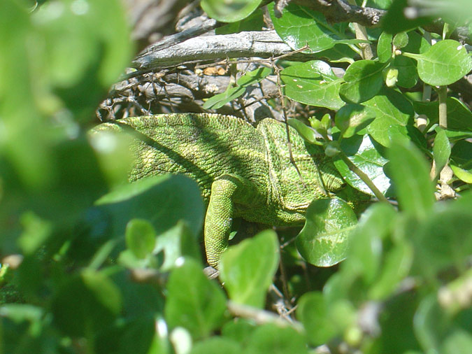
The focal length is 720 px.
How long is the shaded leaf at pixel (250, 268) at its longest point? 2.9 cm.
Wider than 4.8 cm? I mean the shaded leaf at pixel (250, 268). No.
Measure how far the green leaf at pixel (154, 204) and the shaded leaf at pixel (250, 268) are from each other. 5.0 cm.
